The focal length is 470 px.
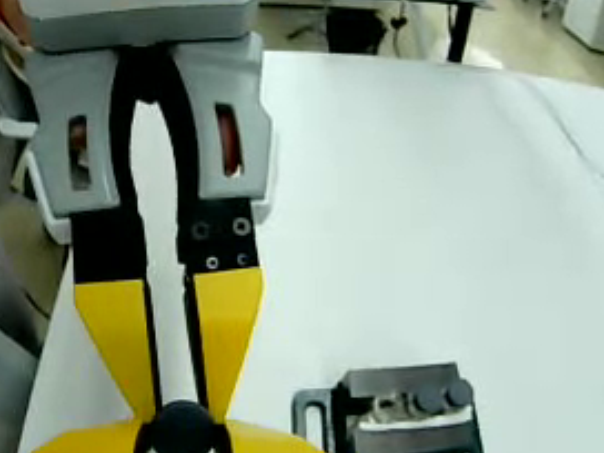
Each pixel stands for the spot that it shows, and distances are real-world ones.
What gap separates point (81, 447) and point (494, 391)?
330 mm

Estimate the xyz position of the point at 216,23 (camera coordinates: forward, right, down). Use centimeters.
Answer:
(14.2, -2.5, -6.6)

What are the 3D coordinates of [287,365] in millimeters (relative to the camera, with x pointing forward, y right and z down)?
(328, -7, 98)

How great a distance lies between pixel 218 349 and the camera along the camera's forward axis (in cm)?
12.9

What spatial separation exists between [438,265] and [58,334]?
319 mm

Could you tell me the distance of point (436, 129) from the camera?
553 millimetres

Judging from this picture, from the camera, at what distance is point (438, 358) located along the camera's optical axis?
0.35 metres

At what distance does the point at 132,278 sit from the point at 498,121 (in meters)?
0.58

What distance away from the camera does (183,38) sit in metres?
0.15

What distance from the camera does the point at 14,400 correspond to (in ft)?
0.92

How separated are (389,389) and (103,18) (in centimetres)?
25.3

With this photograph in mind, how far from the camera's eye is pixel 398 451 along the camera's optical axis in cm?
25.2

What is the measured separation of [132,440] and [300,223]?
1.109ft

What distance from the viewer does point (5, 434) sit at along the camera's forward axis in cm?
26.9

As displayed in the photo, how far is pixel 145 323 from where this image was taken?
12.4 cm

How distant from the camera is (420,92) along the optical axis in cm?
61.0

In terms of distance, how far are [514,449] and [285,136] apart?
379 mm

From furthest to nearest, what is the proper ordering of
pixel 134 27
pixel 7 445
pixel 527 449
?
1. pixel 527 449
2. pixel 7 445
3. pixel 134 27

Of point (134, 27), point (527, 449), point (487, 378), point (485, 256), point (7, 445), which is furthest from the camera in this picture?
point (485, 256)

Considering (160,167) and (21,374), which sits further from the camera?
(160,167)

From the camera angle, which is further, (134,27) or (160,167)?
(160,167)

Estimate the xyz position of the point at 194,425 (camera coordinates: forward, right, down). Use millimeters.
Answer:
(119, -27, 55)

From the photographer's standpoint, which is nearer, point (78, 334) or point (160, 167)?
point (78, 334)
